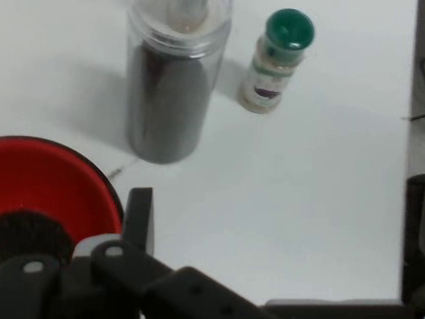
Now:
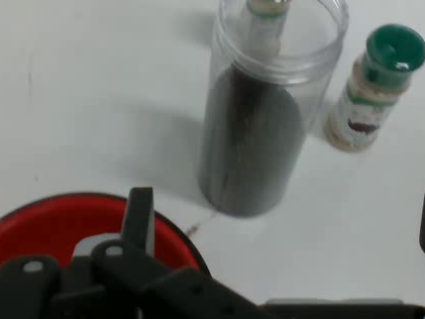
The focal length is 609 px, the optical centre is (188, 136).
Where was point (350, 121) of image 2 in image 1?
[256, 87]
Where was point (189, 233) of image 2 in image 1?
[113, 176]
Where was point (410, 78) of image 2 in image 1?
[302, 54]
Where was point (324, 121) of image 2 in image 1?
[238, 85]
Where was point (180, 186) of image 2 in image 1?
[109, 134]
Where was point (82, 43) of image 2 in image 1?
[29, 2]
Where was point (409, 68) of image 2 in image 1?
[299, 47]
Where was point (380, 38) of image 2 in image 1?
[276, 21]
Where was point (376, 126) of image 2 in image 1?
[276, 92]
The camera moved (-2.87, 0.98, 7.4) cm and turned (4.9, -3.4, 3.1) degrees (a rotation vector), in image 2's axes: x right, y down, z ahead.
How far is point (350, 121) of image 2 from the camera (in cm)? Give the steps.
Match in image 1: (256, 87)
Lens distortion: small
Corrected for the turn = (256, 87) rotated by (-4.9, 3.4, -3.1) degrees = (291, 134)
Parallax in x = 291 − 350 = -59 px
Pixels from centre = 291 − 188 = 103 px
Depth = (focal length × move right − pixels from centre × move ahead) / parallax = (609 × (-2.87) − 103 × 7.4) / (-59) = (-1747.83 − 762.2) / (-59) = -2510.03 / (-59) = 42.5 cm
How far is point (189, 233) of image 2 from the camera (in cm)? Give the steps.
Match in image 1: (113, 176)
Lens distortion: small
Corrected for the turn = (113, 176) rotated by (-4.9, 3.4, -3.1) degrees = (153, 231)
Parallax in x = 153 − 189 = -36 px
Pixels from centre = 153 − 188 = -35 px
Depth = (focal length × move right − pixels from centre × move ahead) / parallax = (609 × (-2.87) − (-35) × 7.4) / (-36) = (-1747.83 − (-259)) / (-36) = -1488.83 / (-36) = 41.4 cm
